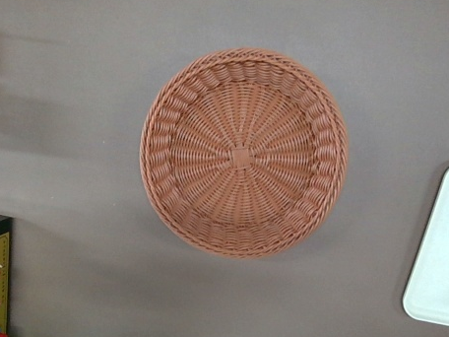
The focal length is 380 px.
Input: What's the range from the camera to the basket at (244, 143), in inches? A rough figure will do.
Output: 23 in.
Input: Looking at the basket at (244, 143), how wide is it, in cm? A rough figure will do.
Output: 29 cm.
